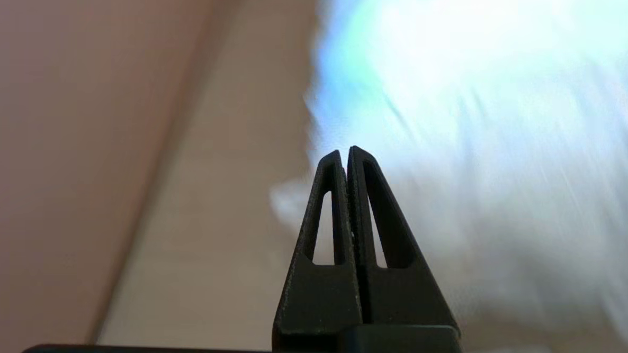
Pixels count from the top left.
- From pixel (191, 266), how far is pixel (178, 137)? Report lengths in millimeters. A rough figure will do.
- 586 mm.
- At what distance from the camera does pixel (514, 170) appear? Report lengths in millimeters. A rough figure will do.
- 564 mm.
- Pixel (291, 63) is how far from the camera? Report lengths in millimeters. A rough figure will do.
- 1706 mm.
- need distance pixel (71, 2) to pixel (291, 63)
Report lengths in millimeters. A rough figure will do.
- 979 mm.
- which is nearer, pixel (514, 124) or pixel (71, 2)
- Pixel (514, 124).
